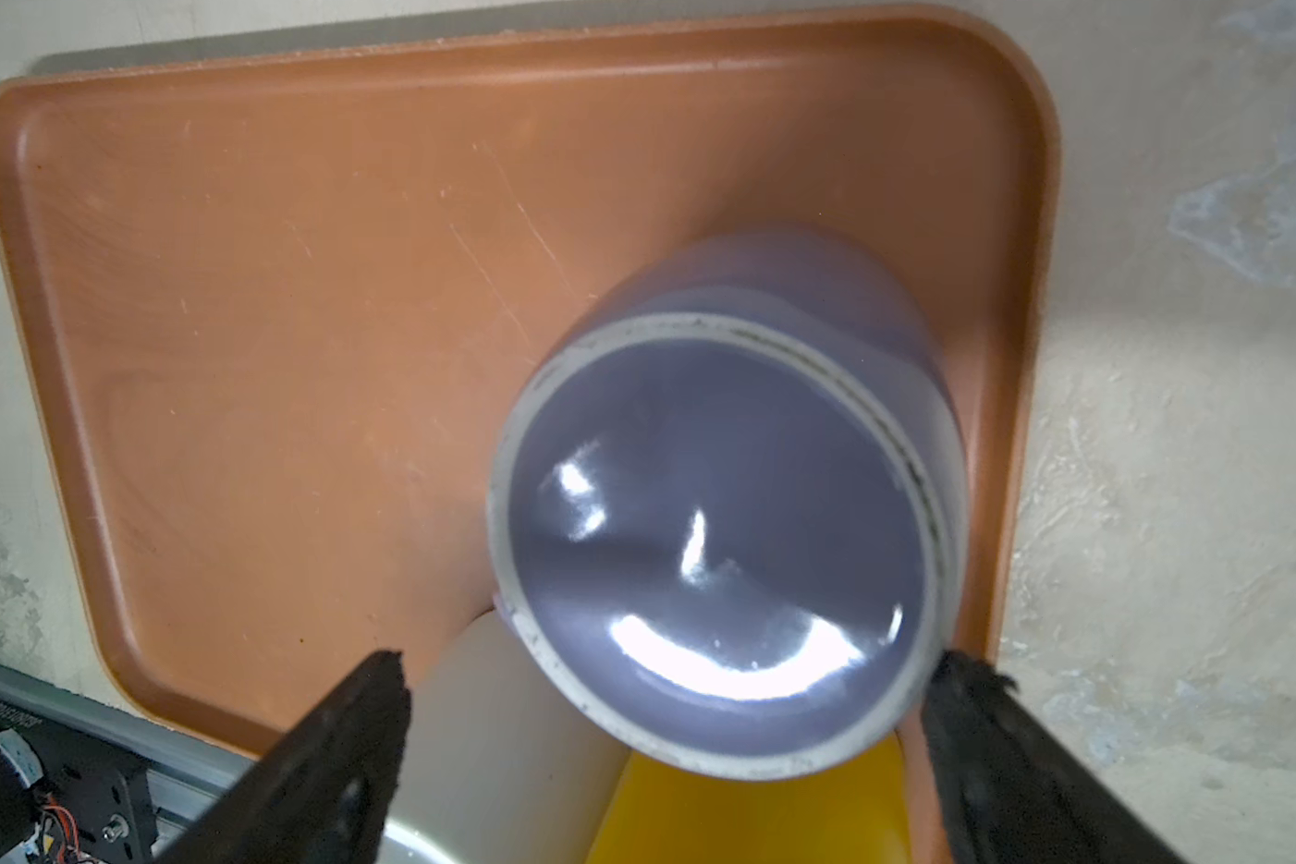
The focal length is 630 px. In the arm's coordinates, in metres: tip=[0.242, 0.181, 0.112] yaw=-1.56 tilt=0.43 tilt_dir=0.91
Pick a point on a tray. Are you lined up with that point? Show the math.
Tray: pixel (311, 246)
Going straight down, the gripper lands at: (677, 661)
Offset right in the image ≈ -0.161 m
Offset up in the image ≈ 0.054 m
Image right, in the arm's axes = (cos(yaw), sin(yaw)) = (cos(-1.56), sin(-1.56)) = (0.011, -1.000)
Image up, in the arm's axes = (-sin(yaw), cos(yaw)) = (1.000, 0.011)
Move = offset right × image right + offset up × image up = -0.161 × (0.011, -1.000) + 0.054 × (1.000, 0.011) = (0.052, 0.162) m
Goal = tip + move = (0.242, 0.181) + (0.052, 0.162) = (0.294, 0.343) m
Length of the move = √(0.052² + 0.162²) = 0.170 m
Lined up (within 0.02 m)? 0.170 ≥ 0.02, so no
